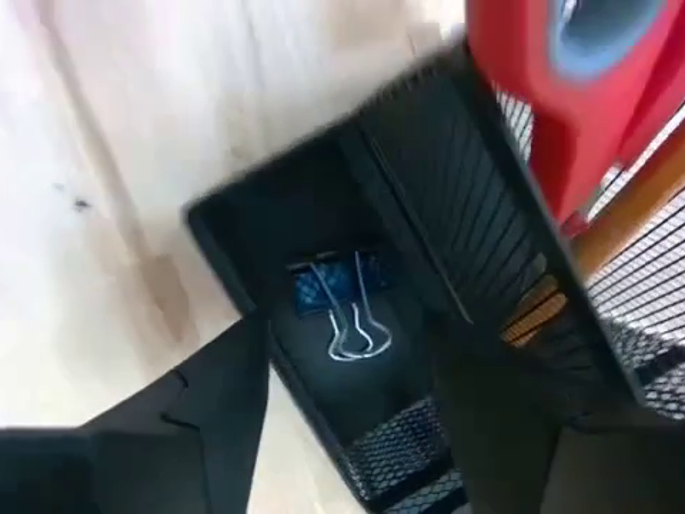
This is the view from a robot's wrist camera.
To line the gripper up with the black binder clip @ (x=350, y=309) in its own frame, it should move 0.1 inches to the right and 0.8 inches down.
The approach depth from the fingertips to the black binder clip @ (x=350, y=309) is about 2.1 inches.
